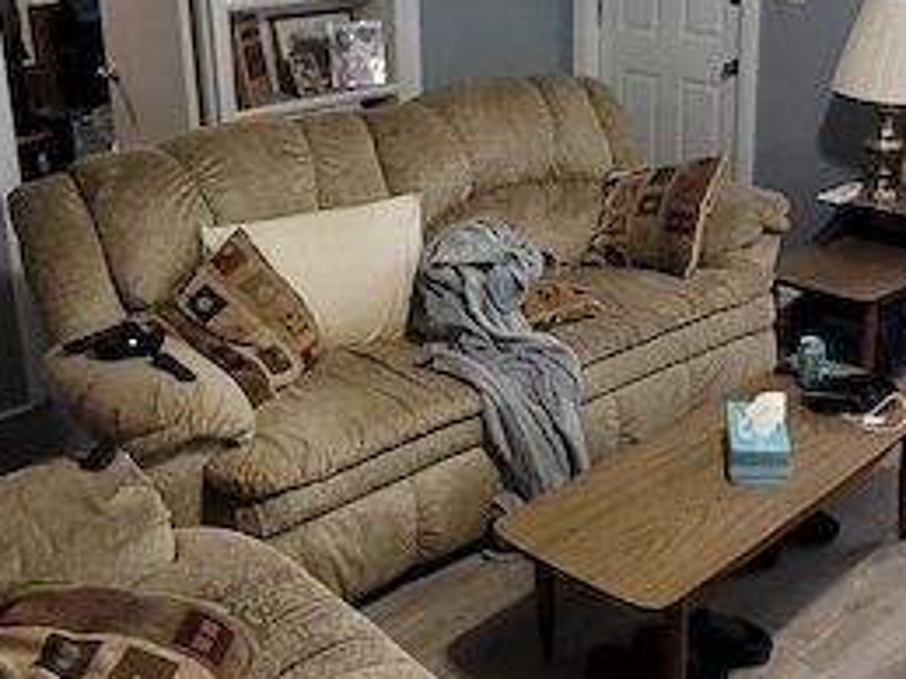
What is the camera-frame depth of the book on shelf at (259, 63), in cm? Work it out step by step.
Edges: (248, 16), (259, 108)
Physical size across the line of sight ≈ 33.3 cm
Apparent size = √((259 - 248)² + (108 - 16)²) = 93 px
Focal length ≈ 1170 px
Depth = focal length × physical size / apparent size = 1170 × 33.3 / 93 = 418.9 cm
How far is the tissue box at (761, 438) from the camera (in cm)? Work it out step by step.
Edges: (759, 392), (759, 485)
Physical size across the line of sight ≈ 20.6 cm
Apparent size = 485 - 392 = 93 px
Depth = focal length × physical size / apparent size = 1170 × 20.6 / 93 = 259.2 cm
